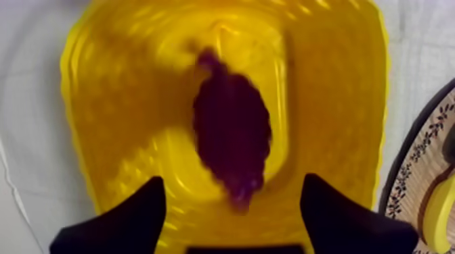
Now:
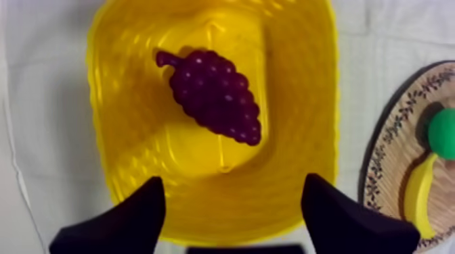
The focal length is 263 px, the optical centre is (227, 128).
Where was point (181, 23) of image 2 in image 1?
[184, 26]
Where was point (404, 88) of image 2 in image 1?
[436, 103]
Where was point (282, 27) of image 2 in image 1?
[309, 34]
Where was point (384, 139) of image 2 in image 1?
[411, 158]
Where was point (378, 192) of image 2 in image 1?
[399, 211]
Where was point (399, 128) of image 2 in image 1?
[427, 145]
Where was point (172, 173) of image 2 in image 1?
[178, 199]
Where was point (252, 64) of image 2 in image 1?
[271, 74]
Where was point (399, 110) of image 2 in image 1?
[430, 126]
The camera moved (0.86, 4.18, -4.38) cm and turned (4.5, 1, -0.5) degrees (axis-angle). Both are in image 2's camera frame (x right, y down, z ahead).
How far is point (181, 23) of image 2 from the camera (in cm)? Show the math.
Same point in image 1: (184, 26)
Lens distortion: too large to triangulate
Depth: about 27.3 cm
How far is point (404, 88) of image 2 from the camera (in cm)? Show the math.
Same point in image 1: (436, 103)
Lens distortion: too large to triangulate
Depth: about 28.6 cm
